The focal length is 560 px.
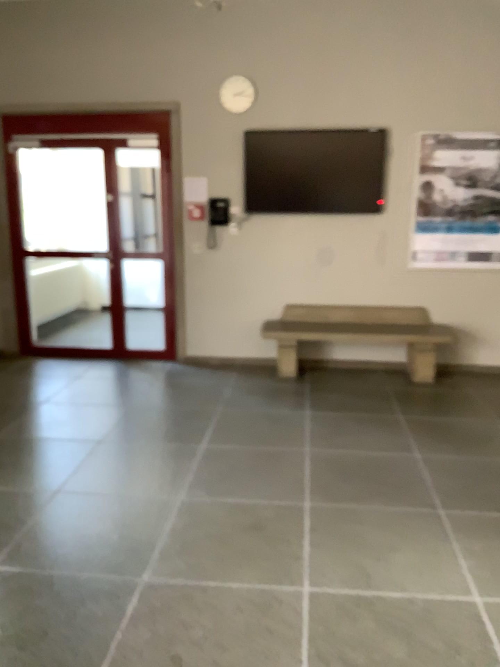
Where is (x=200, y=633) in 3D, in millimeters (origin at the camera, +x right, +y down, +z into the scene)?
(-178, 1128, 2062)

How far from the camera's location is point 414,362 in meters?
4.91

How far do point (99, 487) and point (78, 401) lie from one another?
148 cm

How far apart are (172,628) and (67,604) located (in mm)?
448

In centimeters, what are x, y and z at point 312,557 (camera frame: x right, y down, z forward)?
(28, 103, 250)

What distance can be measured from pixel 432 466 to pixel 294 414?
1.16 meters

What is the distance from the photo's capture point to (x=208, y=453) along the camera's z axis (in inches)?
139

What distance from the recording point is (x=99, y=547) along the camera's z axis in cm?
258

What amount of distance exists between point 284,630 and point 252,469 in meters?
1.30

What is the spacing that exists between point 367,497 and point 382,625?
936 mm

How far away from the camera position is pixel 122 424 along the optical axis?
4.00 meters

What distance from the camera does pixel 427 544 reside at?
8.53ft

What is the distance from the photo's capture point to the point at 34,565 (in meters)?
2.45

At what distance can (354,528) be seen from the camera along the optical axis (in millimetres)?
2719

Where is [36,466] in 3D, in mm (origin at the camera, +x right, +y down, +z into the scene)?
(-1268, 836, 3346)

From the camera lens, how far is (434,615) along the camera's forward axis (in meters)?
2.16

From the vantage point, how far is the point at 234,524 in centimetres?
277
